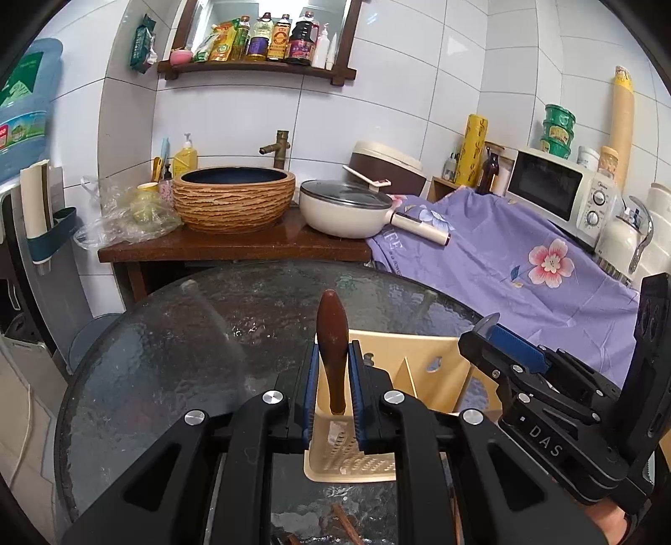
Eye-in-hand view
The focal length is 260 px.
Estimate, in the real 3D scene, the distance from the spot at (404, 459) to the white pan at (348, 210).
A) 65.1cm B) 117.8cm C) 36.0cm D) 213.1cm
A
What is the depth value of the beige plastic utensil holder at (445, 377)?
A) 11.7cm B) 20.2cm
B
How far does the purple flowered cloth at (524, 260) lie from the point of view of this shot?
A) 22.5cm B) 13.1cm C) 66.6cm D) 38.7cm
C
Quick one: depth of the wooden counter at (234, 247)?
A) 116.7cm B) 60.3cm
B
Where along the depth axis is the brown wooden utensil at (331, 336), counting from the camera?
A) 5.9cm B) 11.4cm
B
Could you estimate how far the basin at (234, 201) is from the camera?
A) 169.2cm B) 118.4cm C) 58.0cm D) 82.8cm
C
